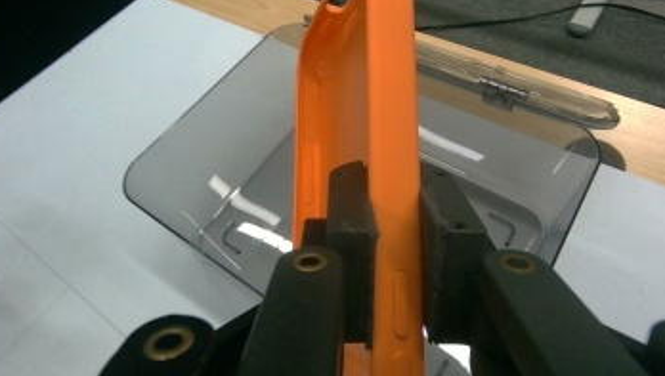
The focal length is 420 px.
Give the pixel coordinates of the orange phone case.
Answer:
[367, 121]

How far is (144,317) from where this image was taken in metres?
0.306

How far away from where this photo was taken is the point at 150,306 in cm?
31.0

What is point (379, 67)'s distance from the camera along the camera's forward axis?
0.096 metres

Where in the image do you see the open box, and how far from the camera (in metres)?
[232, 188], 0.351 metres

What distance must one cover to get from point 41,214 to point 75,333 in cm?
12.1

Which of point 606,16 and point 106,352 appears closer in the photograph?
point 106,352

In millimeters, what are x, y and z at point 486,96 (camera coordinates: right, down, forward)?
(94, -56, 249)

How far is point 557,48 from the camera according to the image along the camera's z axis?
121.9 centimetres

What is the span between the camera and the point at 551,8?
1.324 m

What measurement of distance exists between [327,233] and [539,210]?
271 mm

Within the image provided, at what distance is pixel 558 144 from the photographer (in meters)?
0.325

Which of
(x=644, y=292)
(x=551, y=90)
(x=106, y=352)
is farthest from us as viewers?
(x=551, y=90)

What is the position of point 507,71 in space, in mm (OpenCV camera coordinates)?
(174, -116, 401)

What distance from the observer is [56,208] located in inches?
14.49

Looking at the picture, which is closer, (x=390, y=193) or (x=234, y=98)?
(x=390, y=193)

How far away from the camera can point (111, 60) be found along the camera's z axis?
0.465 metres

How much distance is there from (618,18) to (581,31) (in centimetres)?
14.2

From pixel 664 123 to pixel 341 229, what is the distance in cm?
39.7
